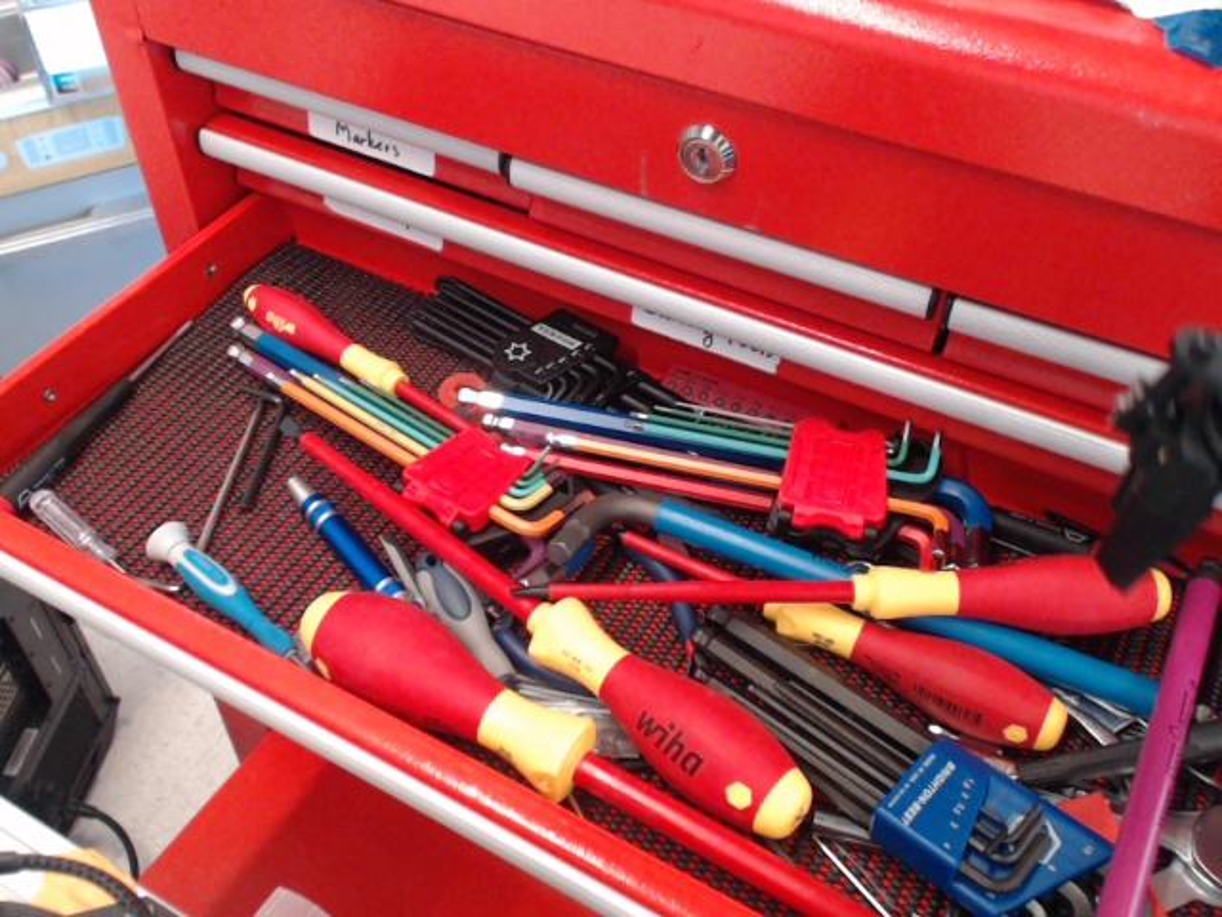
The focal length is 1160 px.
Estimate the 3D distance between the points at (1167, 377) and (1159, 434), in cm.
1.5
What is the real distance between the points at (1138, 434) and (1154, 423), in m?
0.005
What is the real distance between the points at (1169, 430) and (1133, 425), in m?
0.008
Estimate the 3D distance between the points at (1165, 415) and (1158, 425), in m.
0.003
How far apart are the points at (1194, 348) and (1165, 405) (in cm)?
1.8
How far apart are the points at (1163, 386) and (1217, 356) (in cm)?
1.3
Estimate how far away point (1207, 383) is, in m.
0.247
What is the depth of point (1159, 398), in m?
0.260
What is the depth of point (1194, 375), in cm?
24.7
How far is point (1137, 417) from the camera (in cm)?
26.4
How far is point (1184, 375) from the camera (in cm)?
25.2
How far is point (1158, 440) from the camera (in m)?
0.265
